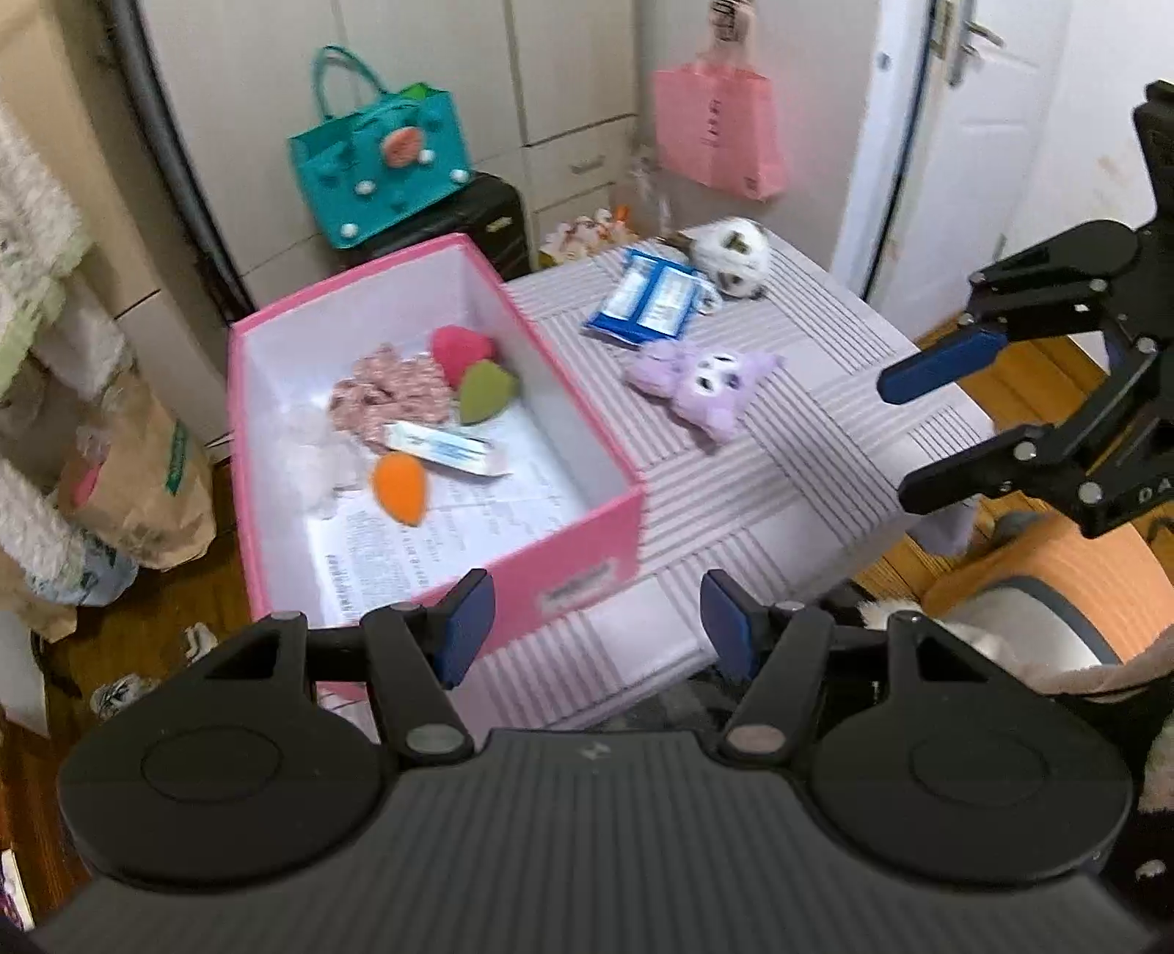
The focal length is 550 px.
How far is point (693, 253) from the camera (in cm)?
49.9
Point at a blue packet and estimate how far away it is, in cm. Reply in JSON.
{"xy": [658, 296], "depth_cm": 48.7}
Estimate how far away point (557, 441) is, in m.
0.374
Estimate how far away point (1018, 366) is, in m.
1.321
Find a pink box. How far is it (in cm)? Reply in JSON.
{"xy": [287, 356], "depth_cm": 39.4}
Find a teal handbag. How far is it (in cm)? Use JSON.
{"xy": [381, 164], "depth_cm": 76.1}
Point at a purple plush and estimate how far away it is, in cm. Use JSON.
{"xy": [711, 385], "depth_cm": 39.0}
